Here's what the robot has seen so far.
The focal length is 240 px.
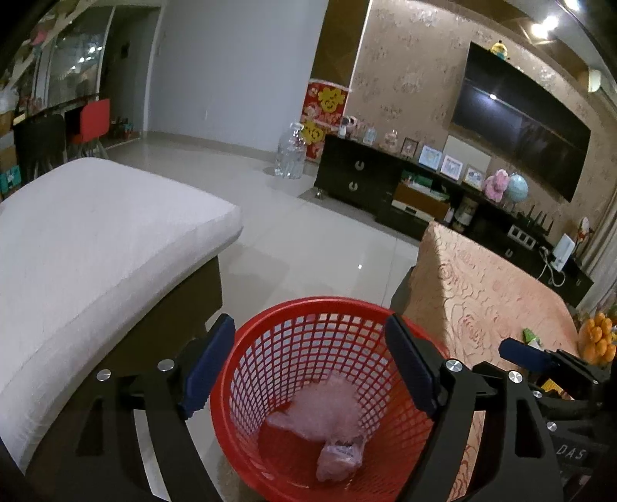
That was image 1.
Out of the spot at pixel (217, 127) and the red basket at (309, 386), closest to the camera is the red basket at (309, 386).
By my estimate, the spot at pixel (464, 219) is 137 cm from the camera.
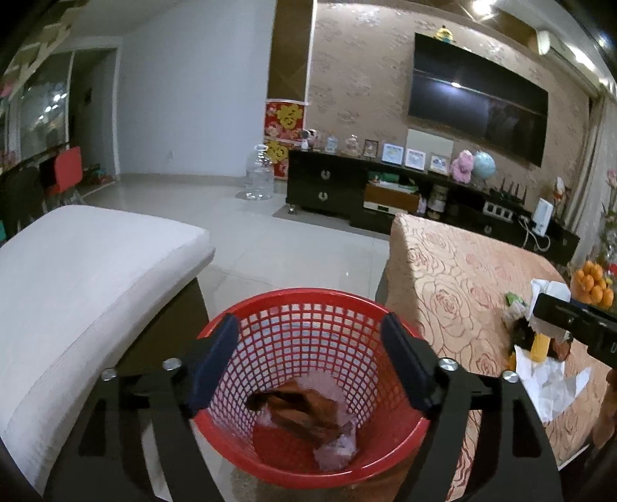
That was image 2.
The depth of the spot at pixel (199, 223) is 143 cm.
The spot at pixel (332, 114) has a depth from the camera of 160 cm.
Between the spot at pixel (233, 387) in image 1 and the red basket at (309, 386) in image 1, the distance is 14 cm.
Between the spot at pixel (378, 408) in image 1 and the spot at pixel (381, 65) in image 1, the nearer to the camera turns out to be the spot at pixel (378, 408) in image 1.
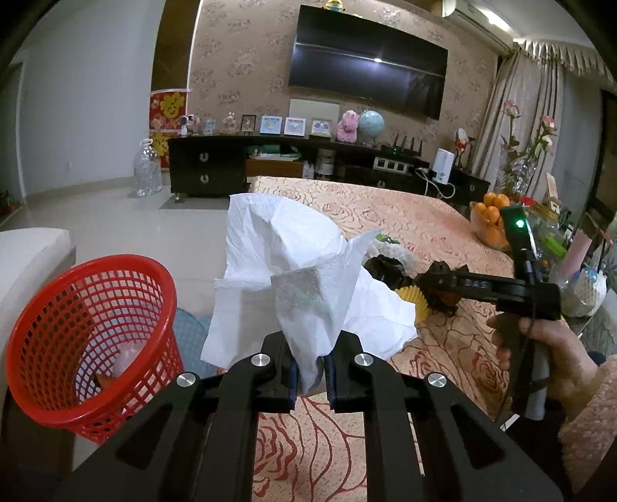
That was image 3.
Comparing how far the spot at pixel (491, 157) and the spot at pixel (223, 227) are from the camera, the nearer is the spot at pixel (223, 227).
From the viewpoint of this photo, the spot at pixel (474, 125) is 163 cm away.
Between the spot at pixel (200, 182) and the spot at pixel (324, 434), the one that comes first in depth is the spot at pixel (324, 434).
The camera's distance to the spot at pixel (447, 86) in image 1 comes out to 116 cm.
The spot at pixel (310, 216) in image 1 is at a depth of 136 cm.
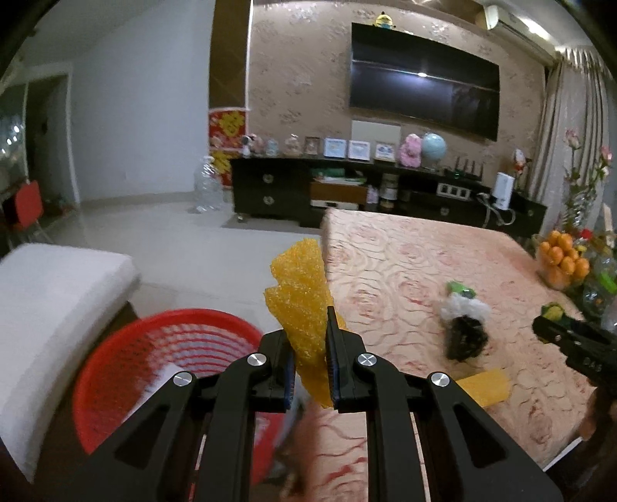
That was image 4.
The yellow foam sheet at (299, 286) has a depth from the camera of 10 cm.
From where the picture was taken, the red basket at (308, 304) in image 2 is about 28 cm away.
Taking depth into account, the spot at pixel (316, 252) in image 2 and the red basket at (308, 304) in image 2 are 97 cm apart.
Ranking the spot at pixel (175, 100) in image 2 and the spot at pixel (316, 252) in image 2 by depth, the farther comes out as the spot at pixel (175, 100) in image 2.
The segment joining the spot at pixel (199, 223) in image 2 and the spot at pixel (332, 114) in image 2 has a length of 126 cm.
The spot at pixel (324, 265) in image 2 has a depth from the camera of 116 cm.
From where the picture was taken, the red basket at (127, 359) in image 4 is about 20 cm away.
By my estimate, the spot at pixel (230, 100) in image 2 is 170 cm from the camera.
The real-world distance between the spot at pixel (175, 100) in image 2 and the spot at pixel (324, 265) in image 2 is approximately 229 cm.
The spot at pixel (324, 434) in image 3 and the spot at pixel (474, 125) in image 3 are 259 cm apart.
